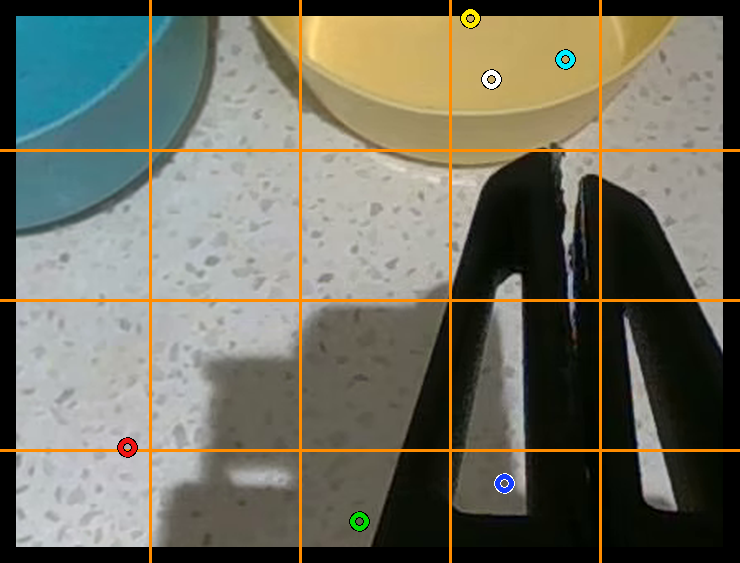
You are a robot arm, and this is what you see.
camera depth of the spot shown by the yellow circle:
30 cm.
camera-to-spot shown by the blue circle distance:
26 cm.
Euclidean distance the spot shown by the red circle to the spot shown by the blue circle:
9 cm.
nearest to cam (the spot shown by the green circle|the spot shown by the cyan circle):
The spot shown by the green circle.
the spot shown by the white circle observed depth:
29 cm.
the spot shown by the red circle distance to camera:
26 cm.
